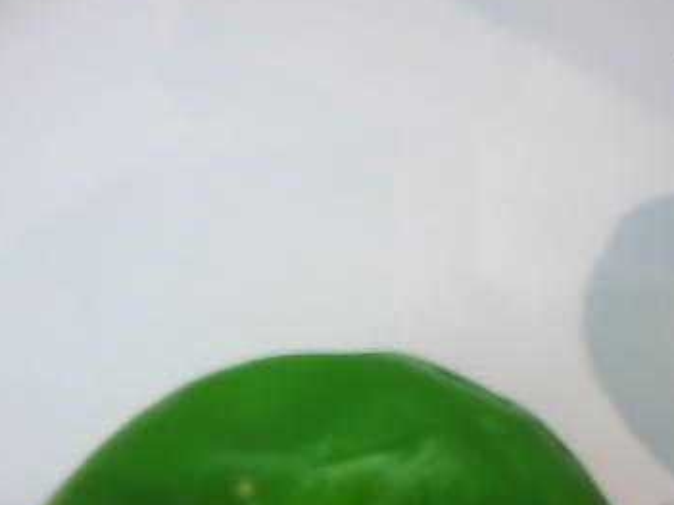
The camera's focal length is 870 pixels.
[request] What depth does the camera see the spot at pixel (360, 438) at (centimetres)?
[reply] approx. 10.0 cm
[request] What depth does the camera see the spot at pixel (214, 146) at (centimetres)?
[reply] approx. 18.3 cm
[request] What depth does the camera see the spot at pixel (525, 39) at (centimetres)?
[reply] approx. 21.4 cm
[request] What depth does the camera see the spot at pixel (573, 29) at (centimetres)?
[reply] approx. 21.9 cm
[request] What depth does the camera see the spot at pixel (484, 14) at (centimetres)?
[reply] approx. 21.5 cm
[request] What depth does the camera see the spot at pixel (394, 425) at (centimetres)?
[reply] approx. 10.1 cm
